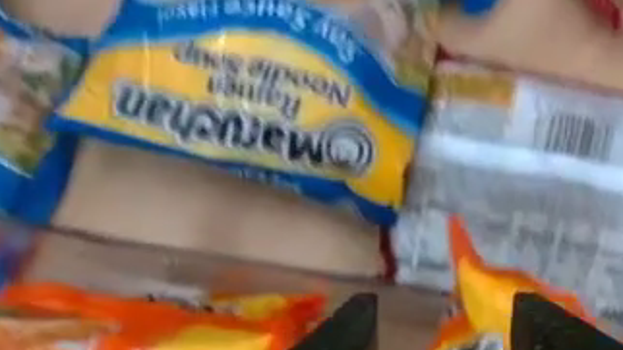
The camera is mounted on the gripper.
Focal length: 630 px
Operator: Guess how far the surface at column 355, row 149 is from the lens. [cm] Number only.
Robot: 23.5
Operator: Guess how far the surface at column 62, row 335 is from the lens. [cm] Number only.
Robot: 19.6
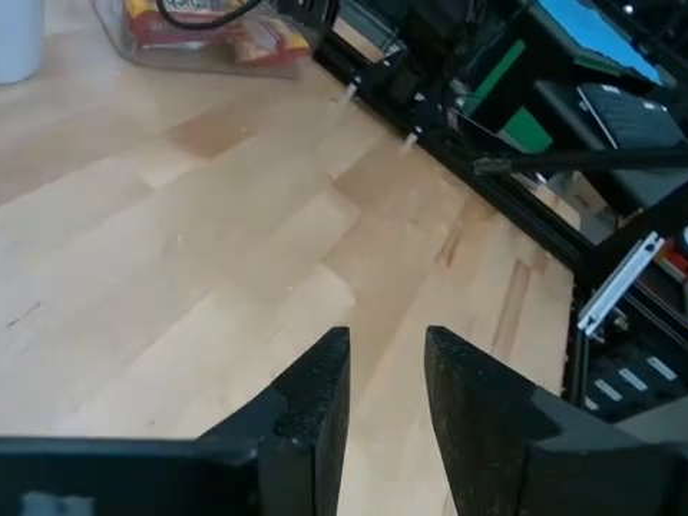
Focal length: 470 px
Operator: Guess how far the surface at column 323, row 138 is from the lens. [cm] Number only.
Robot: 55.9
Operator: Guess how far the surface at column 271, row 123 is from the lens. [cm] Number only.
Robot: 52.5
